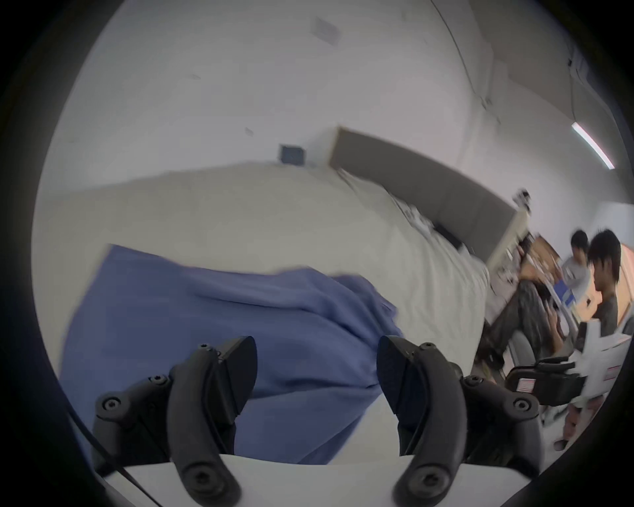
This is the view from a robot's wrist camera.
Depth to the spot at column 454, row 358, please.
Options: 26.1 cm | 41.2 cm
26.1 cm
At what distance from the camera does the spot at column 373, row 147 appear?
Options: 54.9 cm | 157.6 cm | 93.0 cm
93.0 cm
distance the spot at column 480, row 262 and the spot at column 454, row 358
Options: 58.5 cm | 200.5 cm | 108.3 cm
58.5 cm
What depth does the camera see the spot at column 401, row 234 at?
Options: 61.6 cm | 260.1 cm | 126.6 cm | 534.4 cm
61.6 cm
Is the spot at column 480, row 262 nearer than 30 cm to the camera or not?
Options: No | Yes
No
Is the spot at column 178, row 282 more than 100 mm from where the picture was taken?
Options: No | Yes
Yes
